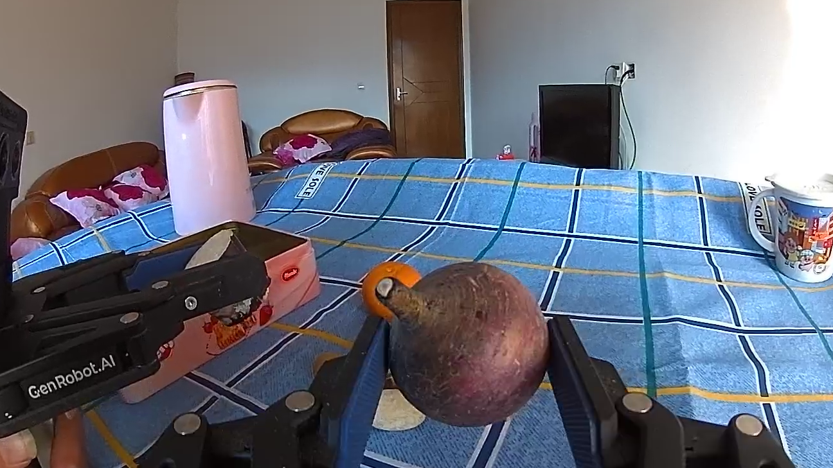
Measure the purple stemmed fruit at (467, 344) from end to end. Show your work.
Actual span: about 4.3 cm
Opposite edges: (390, 359), (546, 329)
Span in pixels = sqrt((546 - 390)^2 + (359 - 329)^2) = 159 px
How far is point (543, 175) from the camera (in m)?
0.491
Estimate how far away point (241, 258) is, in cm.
14.0
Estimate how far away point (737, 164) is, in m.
1.088
